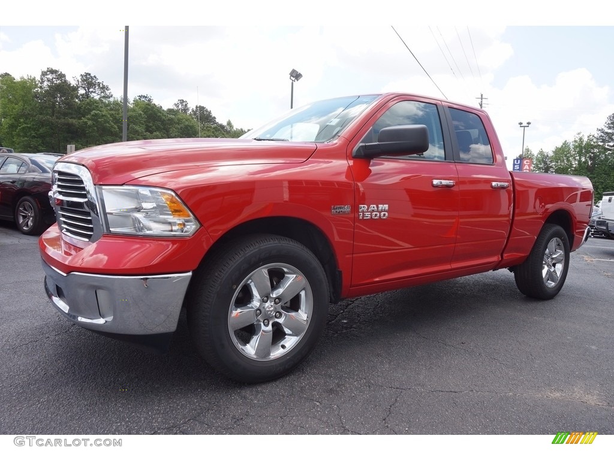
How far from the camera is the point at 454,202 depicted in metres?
3.44

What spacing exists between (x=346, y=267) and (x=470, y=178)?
1494 millimetres

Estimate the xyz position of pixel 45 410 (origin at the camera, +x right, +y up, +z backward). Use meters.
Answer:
(-1.27, -0.88, -2.15)

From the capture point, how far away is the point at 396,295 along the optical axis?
15.2 feet

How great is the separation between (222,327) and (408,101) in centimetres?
225

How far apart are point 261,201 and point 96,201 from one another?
826 millimetres

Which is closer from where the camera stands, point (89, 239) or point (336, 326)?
point (89, 239)

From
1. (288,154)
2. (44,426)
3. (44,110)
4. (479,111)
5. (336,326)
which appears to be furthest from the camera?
(44,110)

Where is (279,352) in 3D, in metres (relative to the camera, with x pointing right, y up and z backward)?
(-0.16, -0.71, -2.55)

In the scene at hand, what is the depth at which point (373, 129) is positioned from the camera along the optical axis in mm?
3062

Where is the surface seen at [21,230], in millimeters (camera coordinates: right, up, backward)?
(-5084, -16, -7859)

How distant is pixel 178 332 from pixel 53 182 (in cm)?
134

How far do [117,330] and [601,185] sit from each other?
3147 inches

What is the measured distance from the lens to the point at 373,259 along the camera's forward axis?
2977 millimetres

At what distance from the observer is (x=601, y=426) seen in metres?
2.25

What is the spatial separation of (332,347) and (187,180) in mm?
1616

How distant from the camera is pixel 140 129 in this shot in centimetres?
6125

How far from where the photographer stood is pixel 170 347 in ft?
9.70

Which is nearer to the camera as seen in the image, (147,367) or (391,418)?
(391,418)

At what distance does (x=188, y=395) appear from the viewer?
237cm

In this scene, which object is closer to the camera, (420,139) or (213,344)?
(213,344)

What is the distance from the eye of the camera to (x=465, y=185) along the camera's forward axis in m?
3.55

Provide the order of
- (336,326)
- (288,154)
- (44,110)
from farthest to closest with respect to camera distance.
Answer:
(44,110), (336,326), (288,154)
